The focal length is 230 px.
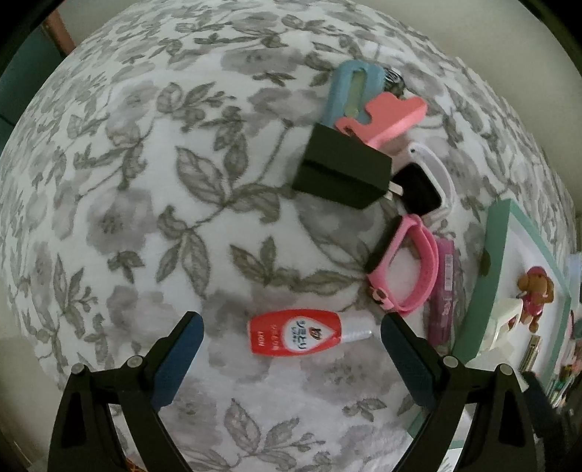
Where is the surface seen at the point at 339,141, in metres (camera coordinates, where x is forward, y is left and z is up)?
(0.115, -0.026, 0.051)

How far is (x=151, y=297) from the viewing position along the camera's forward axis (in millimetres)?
130

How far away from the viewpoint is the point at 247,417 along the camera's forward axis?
0.120 metres

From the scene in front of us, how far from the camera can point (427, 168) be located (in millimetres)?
126

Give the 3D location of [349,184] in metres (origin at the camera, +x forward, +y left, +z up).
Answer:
(0.120, -0.032, 0.028)

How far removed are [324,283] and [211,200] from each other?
9.2cm

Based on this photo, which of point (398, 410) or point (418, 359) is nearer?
point (418, 359)

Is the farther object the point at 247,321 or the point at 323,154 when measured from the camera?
the point at 247,321

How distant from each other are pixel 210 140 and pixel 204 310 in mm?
120

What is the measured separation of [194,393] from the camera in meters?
0.120

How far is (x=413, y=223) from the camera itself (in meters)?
0.133

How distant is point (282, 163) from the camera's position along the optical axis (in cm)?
15.2

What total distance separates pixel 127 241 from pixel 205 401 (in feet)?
0.417

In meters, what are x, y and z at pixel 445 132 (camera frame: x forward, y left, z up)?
(0.171, -0.152, 0.106)

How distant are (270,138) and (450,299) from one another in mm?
179

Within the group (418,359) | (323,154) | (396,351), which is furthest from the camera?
(323,154)

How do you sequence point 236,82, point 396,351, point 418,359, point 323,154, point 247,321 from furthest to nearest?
point 236,82 > point 247,321 > point 323,154 > point 396,351 > point 418,359

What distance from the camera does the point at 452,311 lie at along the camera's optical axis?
0.134m

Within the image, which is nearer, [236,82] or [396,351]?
[396,351]

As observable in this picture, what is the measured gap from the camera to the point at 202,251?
0.453 ft

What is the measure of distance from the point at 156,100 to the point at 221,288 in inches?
7.13

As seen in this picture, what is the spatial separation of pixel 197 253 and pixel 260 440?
0.476 feet

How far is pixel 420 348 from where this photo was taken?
76 mm
